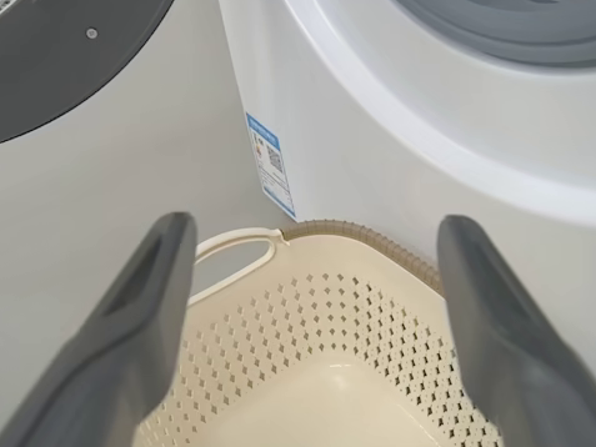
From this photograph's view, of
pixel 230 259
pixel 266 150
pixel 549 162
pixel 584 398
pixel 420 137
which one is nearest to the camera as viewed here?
pixel 584 398

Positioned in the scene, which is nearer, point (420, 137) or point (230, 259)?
point (420, 137)

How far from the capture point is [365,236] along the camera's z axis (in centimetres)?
47.5

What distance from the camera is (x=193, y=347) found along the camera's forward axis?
48.8 cm

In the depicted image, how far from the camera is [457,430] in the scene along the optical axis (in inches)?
18.41

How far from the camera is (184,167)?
2.691 ft

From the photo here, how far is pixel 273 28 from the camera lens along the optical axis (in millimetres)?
508

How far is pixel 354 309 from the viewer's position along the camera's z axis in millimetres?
526

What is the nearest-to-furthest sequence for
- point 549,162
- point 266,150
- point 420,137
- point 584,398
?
point 584,398 → point 549,162 → point 420,137 → point 266,150

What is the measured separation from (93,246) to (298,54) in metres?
0.38

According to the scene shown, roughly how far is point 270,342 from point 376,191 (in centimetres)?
16.0

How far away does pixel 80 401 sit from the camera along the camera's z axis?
70mm

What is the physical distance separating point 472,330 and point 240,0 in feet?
1.64

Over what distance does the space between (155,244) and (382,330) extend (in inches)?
17.01

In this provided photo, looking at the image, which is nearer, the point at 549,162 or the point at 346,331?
the point at 549,162

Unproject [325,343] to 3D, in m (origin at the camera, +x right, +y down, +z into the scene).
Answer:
(0.021, 0.106, 0.554)

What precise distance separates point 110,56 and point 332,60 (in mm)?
176

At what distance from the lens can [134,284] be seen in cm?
9.1

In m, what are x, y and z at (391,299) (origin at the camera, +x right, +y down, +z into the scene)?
(0.069, 0.057, 0.481)

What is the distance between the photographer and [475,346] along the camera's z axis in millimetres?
89

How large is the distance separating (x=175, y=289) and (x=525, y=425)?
1.98 inches

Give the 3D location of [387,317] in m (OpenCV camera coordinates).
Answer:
(0.069, 0.074, 0.496)

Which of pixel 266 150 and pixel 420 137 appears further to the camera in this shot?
pixel 266 150
